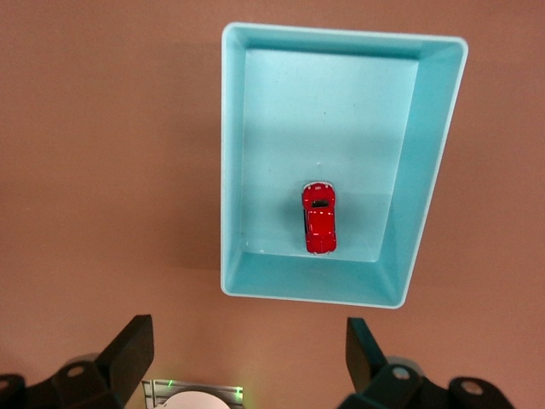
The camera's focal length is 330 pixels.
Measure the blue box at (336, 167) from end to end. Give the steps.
Actual span ≈ 32.3 cm
Edges: (328, 301), (345, 30)
Span in the image = √((345 - 328)² + (301 - 30)²) = 272 px
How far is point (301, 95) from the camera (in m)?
0.43
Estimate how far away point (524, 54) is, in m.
0.41
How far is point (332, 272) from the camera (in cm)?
49.4
